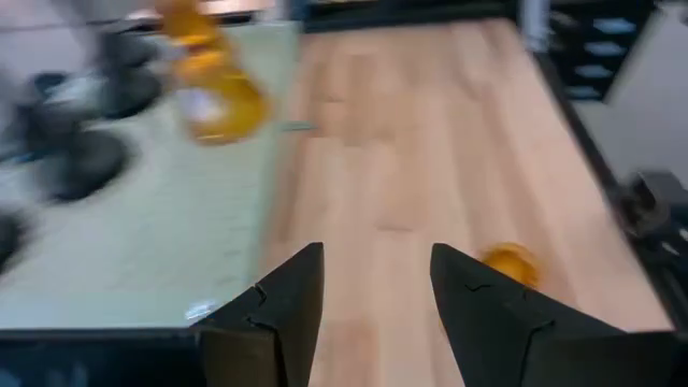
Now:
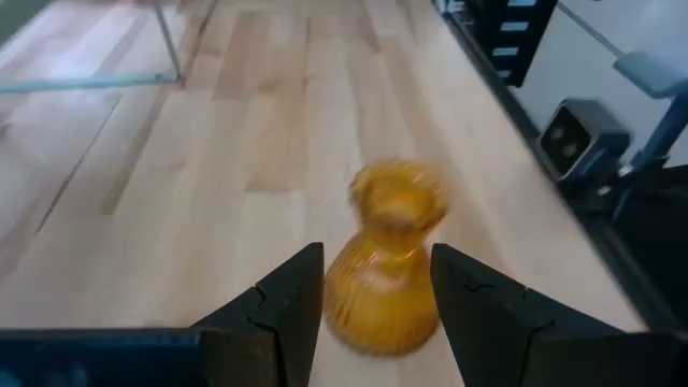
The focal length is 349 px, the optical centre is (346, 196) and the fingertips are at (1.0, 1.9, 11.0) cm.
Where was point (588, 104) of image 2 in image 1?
[659, 177]
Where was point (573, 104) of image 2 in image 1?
[647, 177]
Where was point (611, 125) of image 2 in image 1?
[676, 196]
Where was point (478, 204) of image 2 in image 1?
[560, 253]
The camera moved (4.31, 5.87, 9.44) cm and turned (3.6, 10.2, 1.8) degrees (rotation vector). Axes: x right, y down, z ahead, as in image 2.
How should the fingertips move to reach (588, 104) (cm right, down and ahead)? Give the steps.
Same point in image 1: (659, 177)
Lens distortion: small
With the camera's turn undone = (659, 177) rotated by (-3.6, -10.2, -1.8) degrees = (561, 192)
Shift in y = 192 − 104 = 88 px
Pixels from centre = 192 − 196 = -4 px
Depth = (focal length × move down − pixels from centre × move ahead) / shift = (349 × 5.87 − (-4) × 9.44) / 88 = (2048.63 − (-37.76)) / 88 = 2086.39 / 88 = 23.7 cm
Right of the camera ≈ 16.6 cm
Down from the camera ≈ -6.4 cm
From the fingertips = (right, down, depth) − fingertips = (16.6, -6.4, 23.7) − (1.0, 1.9, 11.0) = (15.6, -8.3, 12.7) cm
Would closing now pinch that exact spot? no
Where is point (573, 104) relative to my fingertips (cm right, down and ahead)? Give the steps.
Same point in image 1: (647, 177)
Lens distortion: small
With the camera's turn undone = (647, 177) rotated by (-3.6, -10.2, -1.8) degrees = (551, 193)
Shift in y = 193 − 104 = 89 px
Pixels from centre = 193 − 196 = -3 px
Depth = (focal length × move down − pixels from centre × move ahead) / shift = (349 × 5.87 − (-3) × 9.44) / 89 = (2048.63 − (-28.32)) / 89 = 2076.95 / 89 = 23.3 cm
Right of the camera ≈ 15.3 cm
Down from the camera ≈ -6.2 cm
From the fingertips = (right, down, depth) − fingertips = (15.3, -6.2, 23.3) − (1.0, 1.9, 11.0) = (14.3, -8.1, 12.3) cm
Would closing now pinch that exact spot? no
